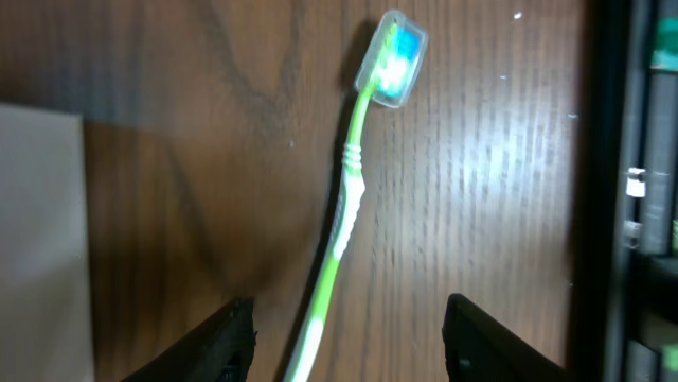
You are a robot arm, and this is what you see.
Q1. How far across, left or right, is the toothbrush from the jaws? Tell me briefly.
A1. Something like 23 millimetres to the right.

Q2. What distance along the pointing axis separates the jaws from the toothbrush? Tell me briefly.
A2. Roughly 87 millimetres.

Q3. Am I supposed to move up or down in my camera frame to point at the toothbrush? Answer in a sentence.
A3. Move up in the image.

